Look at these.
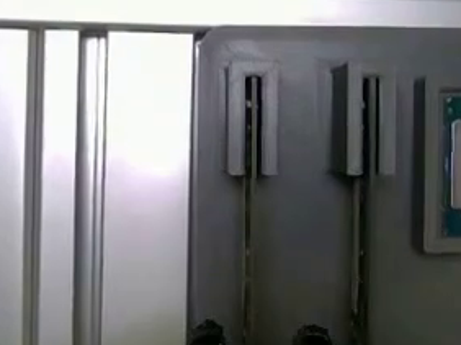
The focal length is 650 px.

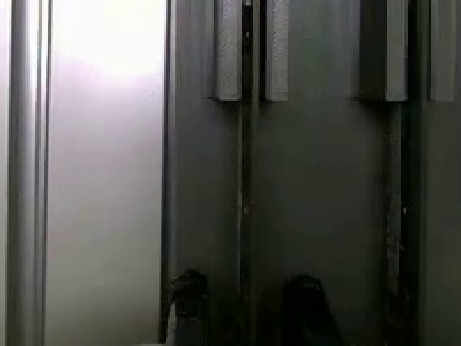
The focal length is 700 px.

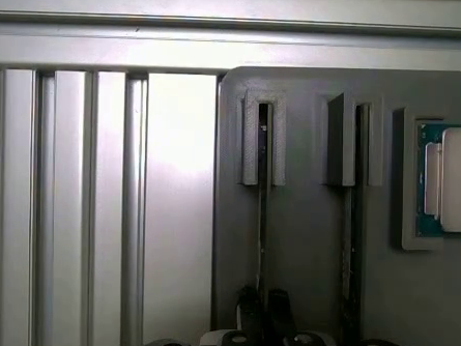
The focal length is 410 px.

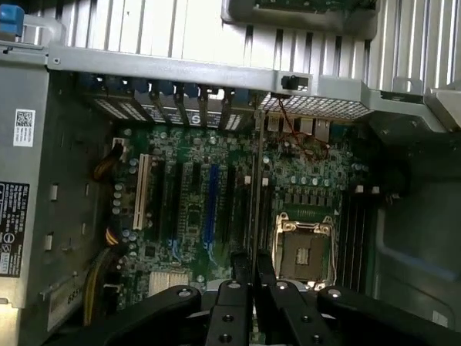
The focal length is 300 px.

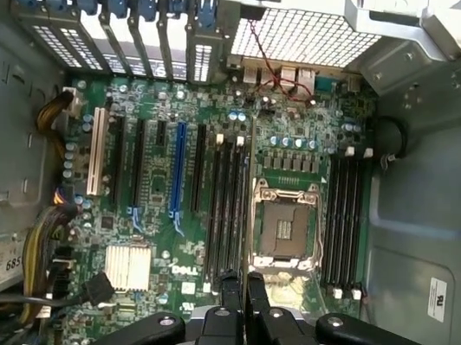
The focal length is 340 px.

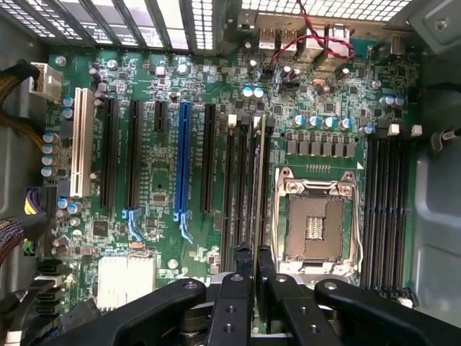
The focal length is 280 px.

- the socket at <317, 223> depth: 25 centimeters
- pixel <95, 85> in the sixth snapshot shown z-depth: 23 centimeters
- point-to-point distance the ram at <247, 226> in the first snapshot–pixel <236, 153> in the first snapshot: 3 centimeters
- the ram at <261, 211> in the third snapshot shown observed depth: 17 centimeters
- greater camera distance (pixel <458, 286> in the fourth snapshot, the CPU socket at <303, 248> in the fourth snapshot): the CPU socket at <303, 248> in the fourth snapshot
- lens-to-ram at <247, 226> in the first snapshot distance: 21 centimeters
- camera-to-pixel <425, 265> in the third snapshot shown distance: 17 centimeters
